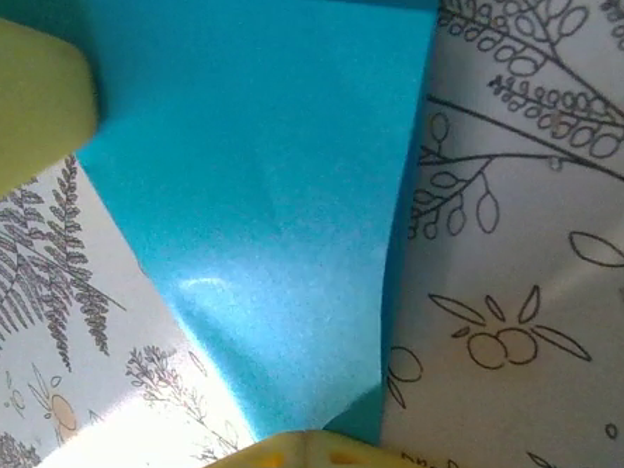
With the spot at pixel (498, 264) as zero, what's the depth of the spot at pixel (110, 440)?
About 65 millimetres further away.
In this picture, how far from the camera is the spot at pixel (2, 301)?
Estimated at 145 millimetres.
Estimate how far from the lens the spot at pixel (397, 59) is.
The camera is 65 millimetres from the spot at pixel (397, 59).
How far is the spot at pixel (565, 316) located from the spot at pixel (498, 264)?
My estimate is 10 millimetres.
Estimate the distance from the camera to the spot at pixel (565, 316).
It's about 64 millimetres away.
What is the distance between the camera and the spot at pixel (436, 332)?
Close to 74 millimetres.
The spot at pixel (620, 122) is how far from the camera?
Estimated at 56 millimetres.
